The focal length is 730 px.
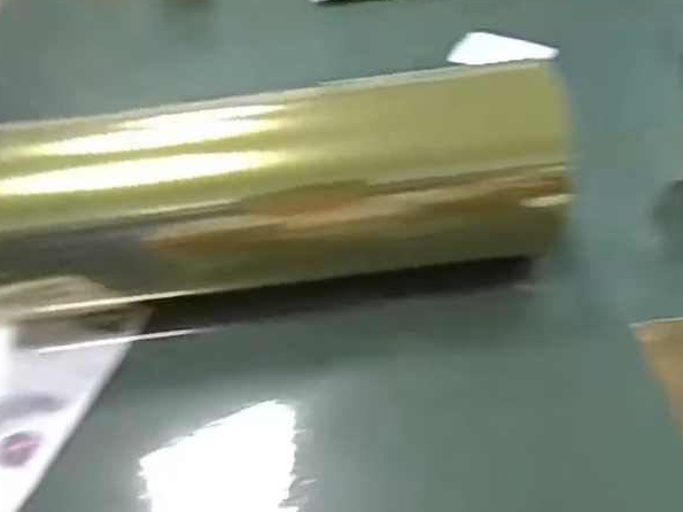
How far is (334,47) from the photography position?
0.80 metres

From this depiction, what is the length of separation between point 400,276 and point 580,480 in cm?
18.0

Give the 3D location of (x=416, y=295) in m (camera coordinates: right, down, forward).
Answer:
(0.051, 0.029, 0.494)

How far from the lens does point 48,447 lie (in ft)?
1.37

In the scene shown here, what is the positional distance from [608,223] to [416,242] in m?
0.14

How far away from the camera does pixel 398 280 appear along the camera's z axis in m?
0.50

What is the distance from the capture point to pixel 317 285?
0.50 metres

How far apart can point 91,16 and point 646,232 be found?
58.2 cm

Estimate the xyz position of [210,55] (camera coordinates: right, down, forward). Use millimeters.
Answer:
(-129, -192, 777)

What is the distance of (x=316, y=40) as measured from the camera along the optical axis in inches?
31.43

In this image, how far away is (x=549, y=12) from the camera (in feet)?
2.52

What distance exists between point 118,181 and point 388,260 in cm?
17.9

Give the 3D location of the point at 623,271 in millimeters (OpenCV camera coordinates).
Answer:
(187, 12, 480)

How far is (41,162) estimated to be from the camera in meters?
0.42

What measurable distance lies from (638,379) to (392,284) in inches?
6.74

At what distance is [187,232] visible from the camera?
0.48 meters

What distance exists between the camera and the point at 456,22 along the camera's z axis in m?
0.79
